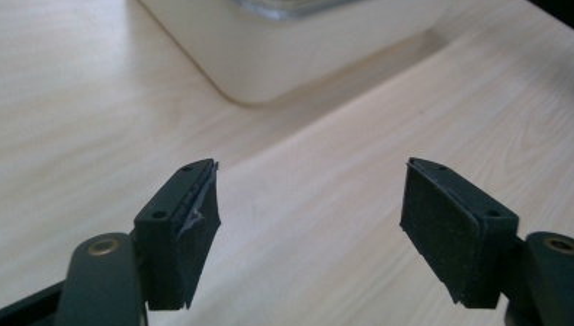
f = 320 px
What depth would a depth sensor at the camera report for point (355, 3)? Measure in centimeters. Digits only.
19.7

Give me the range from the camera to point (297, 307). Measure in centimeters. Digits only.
16.3

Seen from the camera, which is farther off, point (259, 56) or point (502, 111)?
point (502, 111)

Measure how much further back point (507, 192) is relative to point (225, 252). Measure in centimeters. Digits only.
8.1

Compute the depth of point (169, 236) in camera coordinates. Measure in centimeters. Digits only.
6.6

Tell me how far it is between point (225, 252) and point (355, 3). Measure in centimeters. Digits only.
16.8

